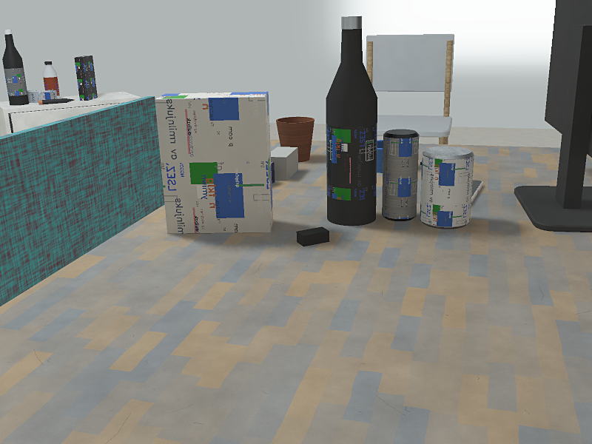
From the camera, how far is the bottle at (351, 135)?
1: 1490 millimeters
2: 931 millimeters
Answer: 2: 931 millimeters
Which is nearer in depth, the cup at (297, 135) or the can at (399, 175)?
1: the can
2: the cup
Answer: 1: the can
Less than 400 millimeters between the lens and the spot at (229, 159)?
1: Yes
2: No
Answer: 2: No
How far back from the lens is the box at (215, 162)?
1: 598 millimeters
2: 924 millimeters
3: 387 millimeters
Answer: 2: 924 millimeters
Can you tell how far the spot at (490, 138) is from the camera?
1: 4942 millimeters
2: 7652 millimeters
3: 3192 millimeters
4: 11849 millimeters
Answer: 1: 4942 millimeters
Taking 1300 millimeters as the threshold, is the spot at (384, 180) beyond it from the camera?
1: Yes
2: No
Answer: 2: No
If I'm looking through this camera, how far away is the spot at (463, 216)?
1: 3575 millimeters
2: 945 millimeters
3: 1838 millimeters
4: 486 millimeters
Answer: 2: 945 millimeters
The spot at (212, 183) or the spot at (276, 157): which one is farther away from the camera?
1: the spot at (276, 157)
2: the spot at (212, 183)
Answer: 1: the spot at (276, 157)
